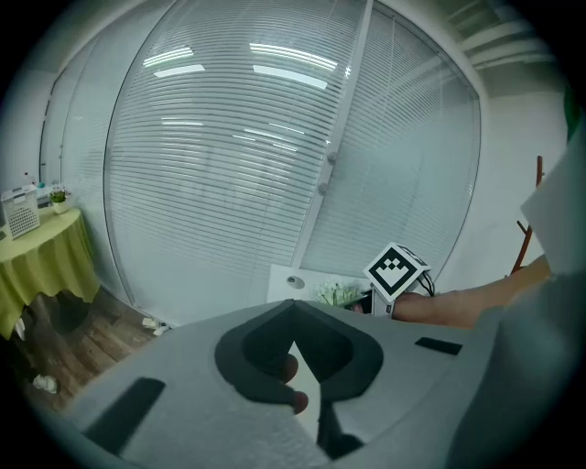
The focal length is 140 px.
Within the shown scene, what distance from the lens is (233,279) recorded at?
0.572 m

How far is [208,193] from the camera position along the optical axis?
0.443 m

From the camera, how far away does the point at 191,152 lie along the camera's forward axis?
0.385m

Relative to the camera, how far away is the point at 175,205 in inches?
17.35

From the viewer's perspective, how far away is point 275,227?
508 millimetres

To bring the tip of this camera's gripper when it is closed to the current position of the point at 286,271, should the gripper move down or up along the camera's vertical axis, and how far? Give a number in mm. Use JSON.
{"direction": "down", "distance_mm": 96}

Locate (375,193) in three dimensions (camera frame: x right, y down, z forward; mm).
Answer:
(335, -161, 506)

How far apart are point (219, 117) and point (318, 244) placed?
600 millimetres

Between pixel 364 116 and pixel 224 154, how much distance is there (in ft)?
1.749

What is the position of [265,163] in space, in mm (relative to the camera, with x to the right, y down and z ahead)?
(-93, -234, 429)

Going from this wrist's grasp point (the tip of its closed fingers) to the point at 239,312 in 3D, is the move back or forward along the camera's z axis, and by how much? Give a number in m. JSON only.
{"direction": "back", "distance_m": 0.031}

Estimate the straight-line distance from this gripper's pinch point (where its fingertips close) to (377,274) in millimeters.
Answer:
133

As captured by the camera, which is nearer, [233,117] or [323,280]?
[233,117]

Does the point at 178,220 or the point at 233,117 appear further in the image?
the point at 178,220

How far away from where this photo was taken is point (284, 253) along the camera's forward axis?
545mm

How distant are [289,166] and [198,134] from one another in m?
0.352

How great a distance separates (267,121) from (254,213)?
32.4 cm

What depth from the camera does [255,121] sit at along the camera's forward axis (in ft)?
1.236

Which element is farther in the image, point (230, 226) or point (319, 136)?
point (230, 226)

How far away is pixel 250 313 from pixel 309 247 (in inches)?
19.20

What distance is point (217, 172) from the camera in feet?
1.384

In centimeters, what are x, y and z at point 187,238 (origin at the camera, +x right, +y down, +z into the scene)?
(-44.3, 2.3, 49.1)

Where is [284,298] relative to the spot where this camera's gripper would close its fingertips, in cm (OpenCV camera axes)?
(-3.6, 14.2, 28.0)

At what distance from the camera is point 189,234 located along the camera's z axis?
0.485 metres

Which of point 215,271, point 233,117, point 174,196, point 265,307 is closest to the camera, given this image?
point 265,307

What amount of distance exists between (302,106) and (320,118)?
0.075 meters

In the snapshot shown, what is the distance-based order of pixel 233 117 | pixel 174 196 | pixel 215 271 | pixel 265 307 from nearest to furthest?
pixel 265 307 < pixel 233 117 < pixel 174 196 < pixel 215 271
